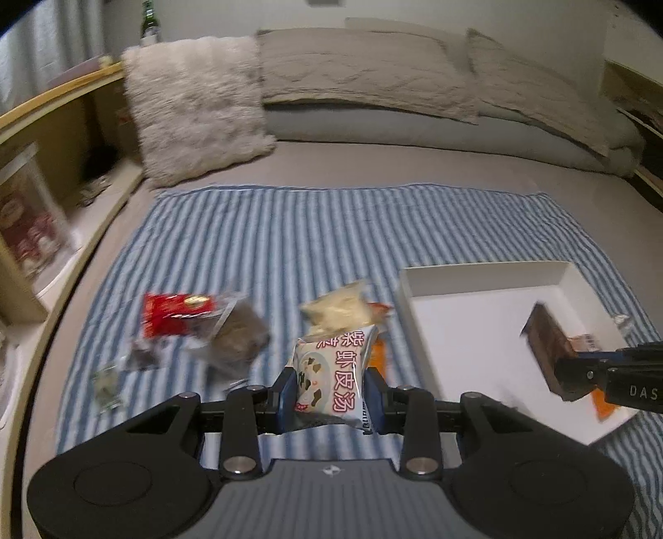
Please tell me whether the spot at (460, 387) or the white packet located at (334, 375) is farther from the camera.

The spot at (460, 387).

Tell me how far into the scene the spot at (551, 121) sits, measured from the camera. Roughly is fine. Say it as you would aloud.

Eighty centimetres.

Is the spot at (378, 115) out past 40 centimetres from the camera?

Yes.

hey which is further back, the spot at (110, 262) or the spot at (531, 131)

The spot at (531, 131).

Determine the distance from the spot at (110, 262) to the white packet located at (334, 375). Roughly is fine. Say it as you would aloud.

Forty-seven centimetres.

